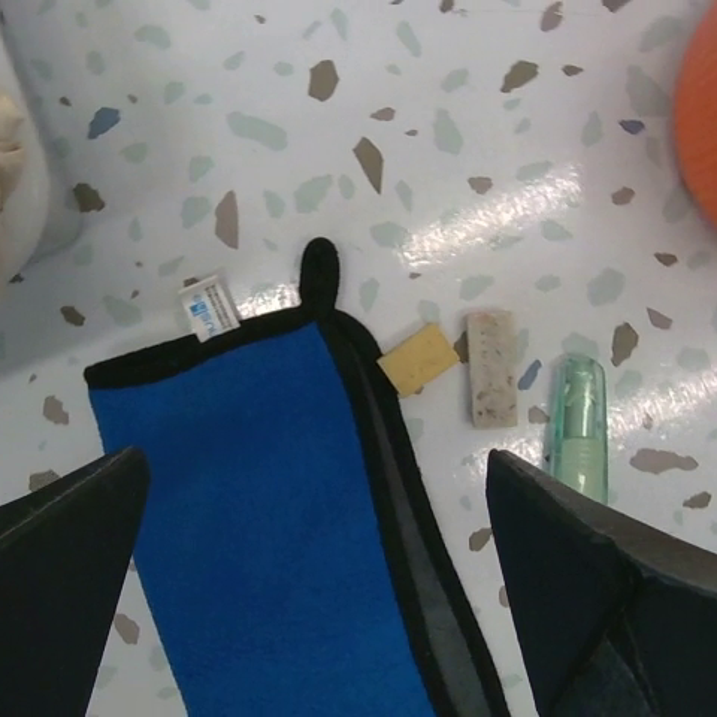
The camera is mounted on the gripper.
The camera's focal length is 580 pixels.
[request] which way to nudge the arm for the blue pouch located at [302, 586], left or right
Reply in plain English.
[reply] Left for the blue pouch.
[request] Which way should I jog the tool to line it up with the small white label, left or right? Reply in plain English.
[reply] Left, no doubt.
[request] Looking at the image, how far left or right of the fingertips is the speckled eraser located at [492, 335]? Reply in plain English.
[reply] About 8 cm right, I think.
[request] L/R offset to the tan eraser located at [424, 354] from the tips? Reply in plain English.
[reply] Roughly 4 cm right.
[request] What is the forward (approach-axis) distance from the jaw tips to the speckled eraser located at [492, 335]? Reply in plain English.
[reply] Approximately 11 cm.
